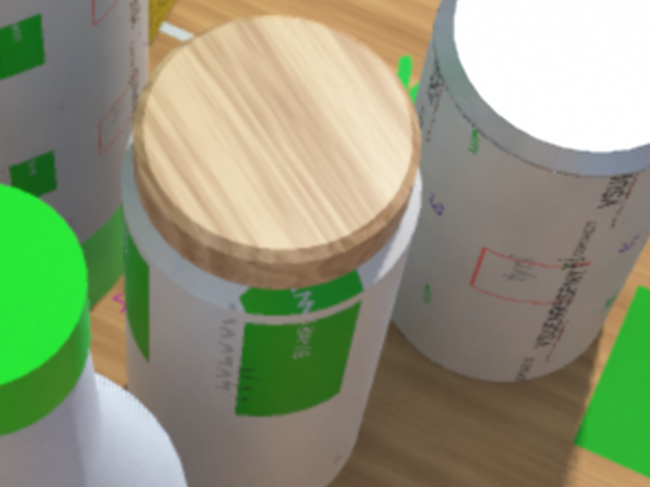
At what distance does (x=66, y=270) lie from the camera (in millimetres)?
237

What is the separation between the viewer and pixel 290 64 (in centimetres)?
35.5

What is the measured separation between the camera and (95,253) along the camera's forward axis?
18.27 inches

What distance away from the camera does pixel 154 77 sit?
0.35 m

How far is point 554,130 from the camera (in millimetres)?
383

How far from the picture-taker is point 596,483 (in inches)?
18.79

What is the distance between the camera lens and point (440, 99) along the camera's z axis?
397mm

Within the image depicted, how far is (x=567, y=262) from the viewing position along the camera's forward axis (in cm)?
42.0

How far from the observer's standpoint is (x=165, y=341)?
0.38 meters
